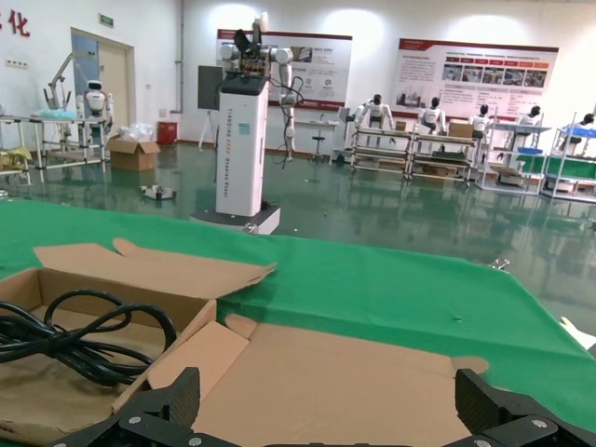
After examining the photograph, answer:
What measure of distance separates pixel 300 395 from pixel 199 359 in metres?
0.100

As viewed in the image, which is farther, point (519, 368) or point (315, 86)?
point (315, 86)

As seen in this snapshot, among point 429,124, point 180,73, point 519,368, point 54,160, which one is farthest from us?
point 180,73

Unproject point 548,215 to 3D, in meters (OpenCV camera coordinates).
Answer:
(3.119, -0.128, 4.545)

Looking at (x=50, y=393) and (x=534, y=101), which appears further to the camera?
(x=534, y=101)

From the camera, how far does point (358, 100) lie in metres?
6.412

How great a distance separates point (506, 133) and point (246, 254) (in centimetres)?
621.3

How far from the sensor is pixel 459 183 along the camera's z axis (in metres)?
5.861

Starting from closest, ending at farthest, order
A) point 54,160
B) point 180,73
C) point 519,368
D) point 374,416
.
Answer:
point 374,416, point 519,368, point 54,160, point 180,73

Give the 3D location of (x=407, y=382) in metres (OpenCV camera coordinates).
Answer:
(0.111, 0.162, 0.375)

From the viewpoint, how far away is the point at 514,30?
18.727 ft

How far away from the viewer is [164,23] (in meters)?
6.517

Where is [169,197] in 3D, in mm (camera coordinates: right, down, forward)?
(-1440, -308, 4035)

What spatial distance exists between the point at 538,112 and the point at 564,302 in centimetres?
449.5

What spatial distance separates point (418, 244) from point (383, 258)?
2.690m

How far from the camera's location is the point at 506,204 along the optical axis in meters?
4.889

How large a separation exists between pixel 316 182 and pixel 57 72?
4.017m

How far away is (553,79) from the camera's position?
5733 mm

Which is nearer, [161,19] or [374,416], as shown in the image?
[374,416]

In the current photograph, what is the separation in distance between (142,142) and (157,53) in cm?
226.5

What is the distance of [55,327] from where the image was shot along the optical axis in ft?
1.273

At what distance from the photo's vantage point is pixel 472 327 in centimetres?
50.7

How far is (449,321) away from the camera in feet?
1.692
